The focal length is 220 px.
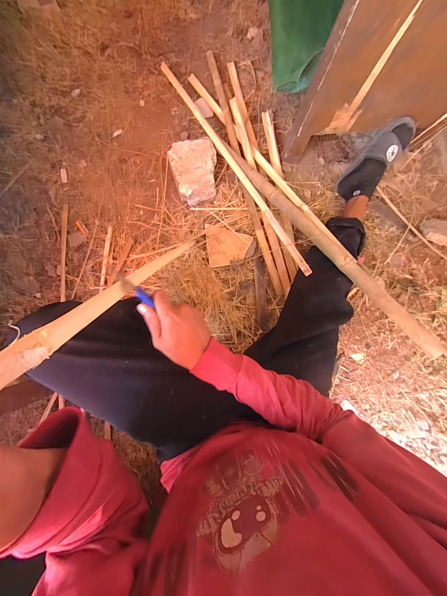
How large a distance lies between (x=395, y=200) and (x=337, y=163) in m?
0.250

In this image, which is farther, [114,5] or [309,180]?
[114,5]

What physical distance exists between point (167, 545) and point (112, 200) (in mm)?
953

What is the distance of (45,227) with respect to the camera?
0.824 metres

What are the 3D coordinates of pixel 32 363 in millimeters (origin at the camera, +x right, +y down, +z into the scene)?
(-145, 49, 168)

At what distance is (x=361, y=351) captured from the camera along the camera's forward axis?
76.7 centimetres

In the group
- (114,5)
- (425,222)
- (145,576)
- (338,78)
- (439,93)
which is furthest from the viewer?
(114,5)

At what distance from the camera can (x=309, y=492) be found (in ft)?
0.742

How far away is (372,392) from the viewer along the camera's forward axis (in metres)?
0.753

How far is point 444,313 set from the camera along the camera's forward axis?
773mm

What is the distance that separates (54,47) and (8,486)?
146.5 centimetres

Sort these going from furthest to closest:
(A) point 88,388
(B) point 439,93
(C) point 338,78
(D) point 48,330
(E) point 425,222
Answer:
(E) point 425,222
(B) point 439,93
(C) point 338,78
(A) point 88,388
(D) point 48,330

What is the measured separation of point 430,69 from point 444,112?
206 mm

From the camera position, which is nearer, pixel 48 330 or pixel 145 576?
pixel 48 330

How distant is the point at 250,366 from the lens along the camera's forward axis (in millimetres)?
345

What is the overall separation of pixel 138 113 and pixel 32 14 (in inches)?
23.61

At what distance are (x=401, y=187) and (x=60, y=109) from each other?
1.336 m

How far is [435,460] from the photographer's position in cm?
69.7

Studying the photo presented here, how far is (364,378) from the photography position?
2.491 feet

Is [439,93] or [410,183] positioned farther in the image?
[410,183]

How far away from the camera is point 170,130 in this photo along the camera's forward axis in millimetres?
870

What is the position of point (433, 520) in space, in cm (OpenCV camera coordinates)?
(16.6, 17.5, 17.8)

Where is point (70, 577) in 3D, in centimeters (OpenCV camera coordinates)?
(-14.2, 26.0, 20.7)
